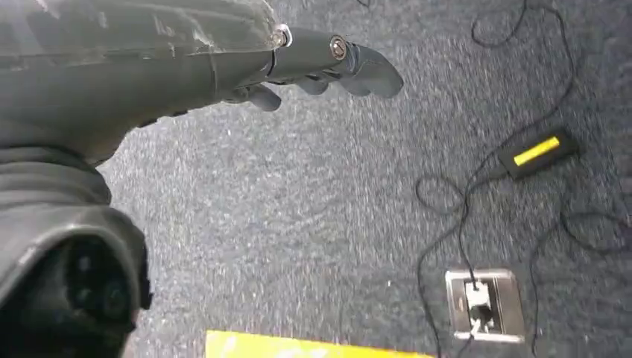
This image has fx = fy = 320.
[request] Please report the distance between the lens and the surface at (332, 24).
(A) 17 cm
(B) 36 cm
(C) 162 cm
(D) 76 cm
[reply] D
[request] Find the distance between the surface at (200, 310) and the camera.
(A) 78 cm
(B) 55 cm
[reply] A
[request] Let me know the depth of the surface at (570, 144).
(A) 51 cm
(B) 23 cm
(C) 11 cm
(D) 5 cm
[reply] A
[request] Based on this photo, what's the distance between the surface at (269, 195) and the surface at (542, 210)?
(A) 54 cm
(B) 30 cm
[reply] A
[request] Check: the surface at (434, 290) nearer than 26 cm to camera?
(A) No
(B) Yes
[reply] A
